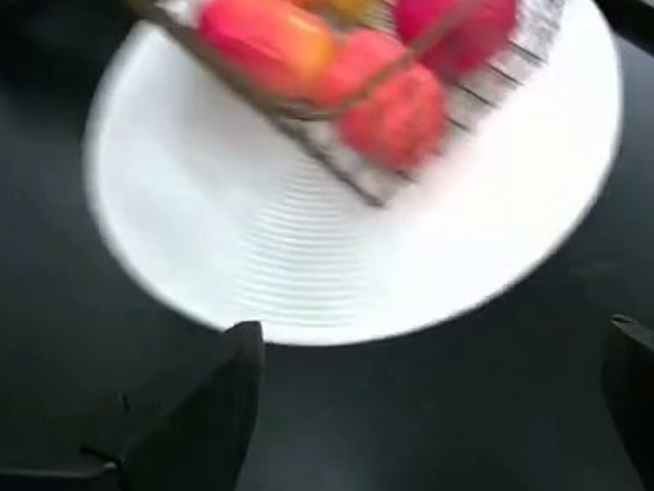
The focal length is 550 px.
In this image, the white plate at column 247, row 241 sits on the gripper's left.
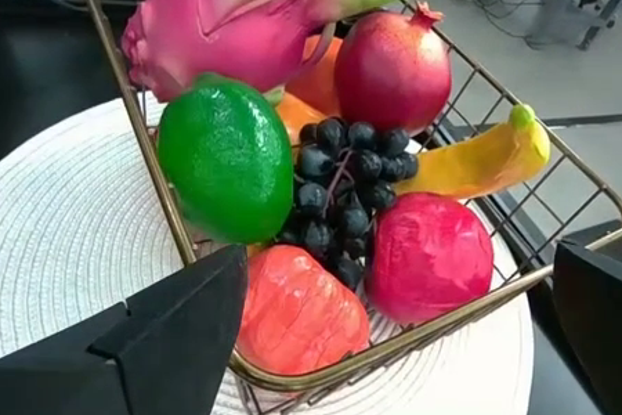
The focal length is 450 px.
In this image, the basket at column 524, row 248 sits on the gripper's right.
